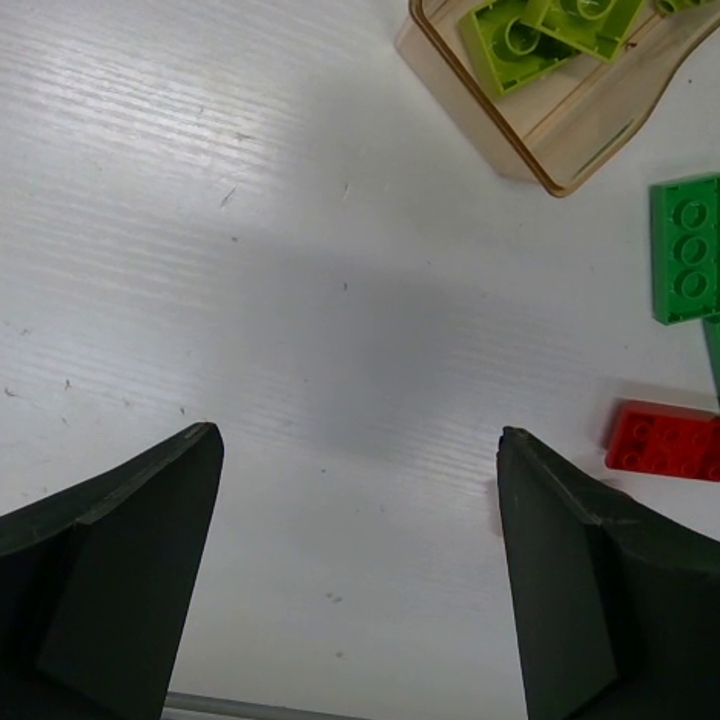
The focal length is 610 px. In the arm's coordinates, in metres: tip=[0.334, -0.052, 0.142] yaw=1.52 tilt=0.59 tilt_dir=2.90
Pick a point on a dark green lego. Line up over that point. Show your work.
Dark green lego: at (691, 208)
Going straight down, the gripper lands at: (324, 323)
Error right in the picture ≈ 0.165 m
Error up in the picture ≈ 0.052 m
Picture right, in the arm's axes = (cos(yaw), sin(yaw)) = (cos(1.52), sin(1.52)) = (0.051, 0.999)
Picture up, in the arm's axes = (-sin(yaw), cos(yaw)) = (-0.999, 0.051)
Move = error right · picture right + error up · picture up = 0.165 · (0.051, 0.999) + 0.052 · (-0.999, 0.051) = (-0.044, 0.167) m
New position = tip + move = (0.334, -0.052) + (-0.044, 0.167) = (0.290, 0.115) m
Distance to move = √((-0.044)² + 0.167²) = 0.173 m
Already lined up (within 0.02 m)? 0.173 ≥ 0.02, so no
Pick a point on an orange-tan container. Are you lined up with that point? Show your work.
Orange-tan container: at (551, 131)
Going straight down, the gripper lands at: (324, 323)
Error right in the picture ≈ 0.098 m
Error up in the picture ≈ 0.083 m
Picture right, in the arm's axes = (cos(yaw), sin(yaw)) = (cos(1.52), sin(1.52)) = (0.051, 0.999)
Picture up, in the arm's axes = (-sin(yaw), cos(yaw)) = (-0.999, 0.051)
Move = error right · picture right + error up · picture up = 0.098 · (0.051, 0.999) + 0.083 · (-0.999, 0.051) = (-0.078, 0.102) m
New position = tip + move = (0.334, -0.052) + (-0.078, 0.102) = (0.256, 0.050) m
Distance to move = √((-0.078)² + 0.102²) = 0.128 m
Lined up (within 0.02 m)? 0.128 ≥ 0.02, so no
